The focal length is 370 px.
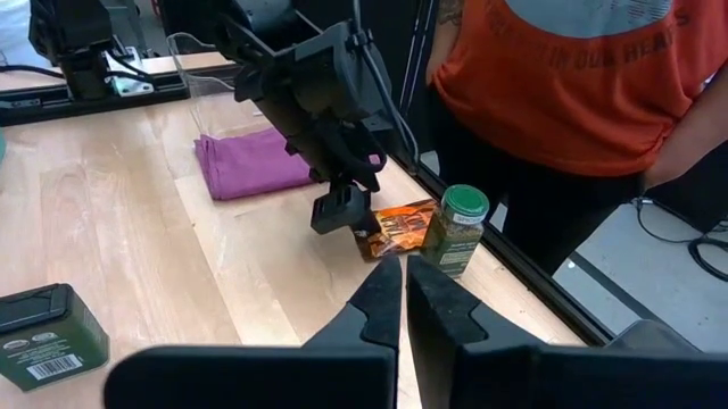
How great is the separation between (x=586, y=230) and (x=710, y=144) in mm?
238

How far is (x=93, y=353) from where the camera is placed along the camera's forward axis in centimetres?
29.4

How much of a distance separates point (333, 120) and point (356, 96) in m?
0.066

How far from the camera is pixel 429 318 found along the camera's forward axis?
73mm

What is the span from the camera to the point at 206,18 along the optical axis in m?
0.311

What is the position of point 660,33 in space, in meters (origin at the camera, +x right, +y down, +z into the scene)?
(0.344, -0.203, 0.427)

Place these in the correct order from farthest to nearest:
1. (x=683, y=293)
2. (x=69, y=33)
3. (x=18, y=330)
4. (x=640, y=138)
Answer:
(x=683, y=293), (x=640, y=138), (x=69, y=33), (x=18, y=330)

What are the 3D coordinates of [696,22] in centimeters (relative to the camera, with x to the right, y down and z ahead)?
(37.9, -21.2, 41.9)

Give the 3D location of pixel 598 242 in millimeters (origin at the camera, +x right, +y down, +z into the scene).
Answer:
(1125, 174, 1768)

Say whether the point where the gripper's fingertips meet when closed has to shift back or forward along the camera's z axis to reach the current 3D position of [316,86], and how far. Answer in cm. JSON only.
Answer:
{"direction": "forward", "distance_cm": 19.2}

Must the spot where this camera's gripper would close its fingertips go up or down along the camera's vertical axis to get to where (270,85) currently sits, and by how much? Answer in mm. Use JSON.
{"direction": "up", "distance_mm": 124}

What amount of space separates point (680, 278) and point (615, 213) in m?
0.431

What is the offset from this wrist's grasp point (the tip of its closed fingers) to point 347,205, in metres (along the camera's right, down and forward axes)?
(-0.029, -0.020, 0.246)

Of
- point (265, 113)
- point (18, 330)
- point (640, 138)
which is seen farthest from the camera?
point (640, 138)

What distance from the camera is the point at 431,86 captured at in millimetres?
736

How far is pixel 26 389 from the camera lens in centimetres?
28.6

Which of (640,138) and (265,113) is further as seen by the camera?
(640,138)

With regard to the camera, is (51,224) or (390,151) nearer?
(51,224)

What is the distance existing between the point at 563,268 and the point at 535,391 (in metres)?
1.818

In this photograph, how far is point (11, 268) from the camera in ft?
1.191

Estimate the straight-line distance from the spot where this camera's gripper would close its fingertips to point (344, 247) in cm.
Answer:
33.0

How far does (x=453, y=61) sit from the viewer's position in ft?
2.101

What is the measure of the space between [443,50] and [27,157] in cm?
69.3

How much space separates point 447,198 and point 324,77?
0.161 m

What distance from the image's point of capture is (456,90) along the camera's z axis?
2.097ft

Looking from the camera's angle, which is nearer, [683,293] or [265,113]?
[265,113]

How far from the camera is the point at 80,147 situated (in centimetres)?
50.7
